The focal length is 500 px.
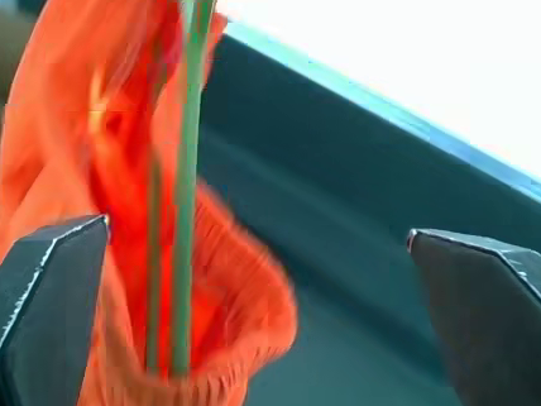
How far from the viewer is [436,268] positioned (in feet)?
0.33

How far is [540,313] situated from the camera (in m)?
0.07

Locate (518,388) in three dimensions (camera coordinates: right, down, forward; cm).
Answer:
(3.6, 2.7, 7.7)

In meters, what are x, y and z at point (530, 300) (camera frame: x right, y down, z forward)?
(0.036, 0.014, 0.073)

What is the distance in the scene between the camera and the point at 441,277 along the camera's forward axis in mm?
98

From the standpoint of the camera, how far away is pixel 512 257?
0.262 ft

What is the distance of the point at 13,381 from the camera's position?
58mm

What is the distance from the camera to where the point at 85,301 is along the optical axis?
0.287 ft

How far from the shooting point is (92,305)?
9.3 centimetres

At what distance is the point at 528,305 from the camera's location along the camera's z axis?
0.07 m

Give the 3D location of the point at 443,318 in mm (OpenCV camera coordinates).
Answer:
(32, 22, 98)

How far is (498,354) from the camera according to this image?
8.1 centimetres
